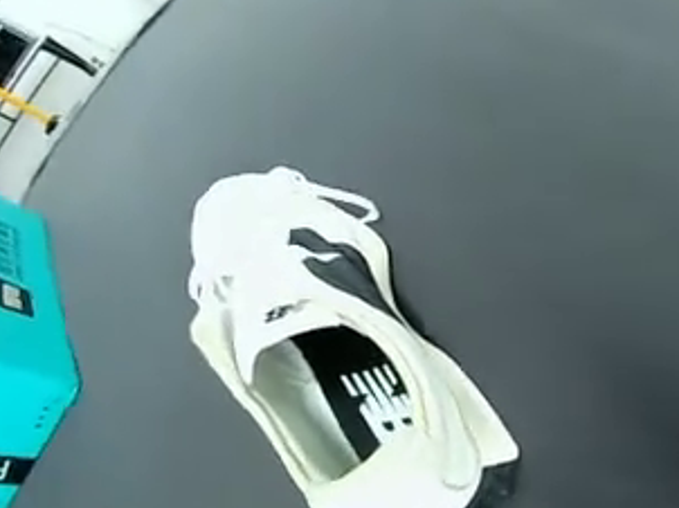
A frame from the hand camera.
Operator: Give the depth of the surface at (273, 144) relative to the camera.
Robot: approx. 424 millimetres
Operator: Where along the depth axis is the shoe at pixel (340, 383), counting from the camera?
Robot: approx. 239 millimetres
Operator: Which one is more in the foreground, the surface at (576, 336) or the surface at (151, 221)?
Robot: the surface at (576, 336)
Operator: how far the shoe at pixel (340, 383) from the surface at (151, 221)
Robot: approx. 330 millimetres
Operator: Which lies at the greater depth: the surface at (414, 50) or the surface at (16, 309)?
Robot: the surface at (16, 309)
Operator: the depth at the surface at (484, 127)?
Robot: approx. 318 millimetres
Operator: Let me know the depth of the surface at (228, 100).
Robot: approx. 502 millimetres
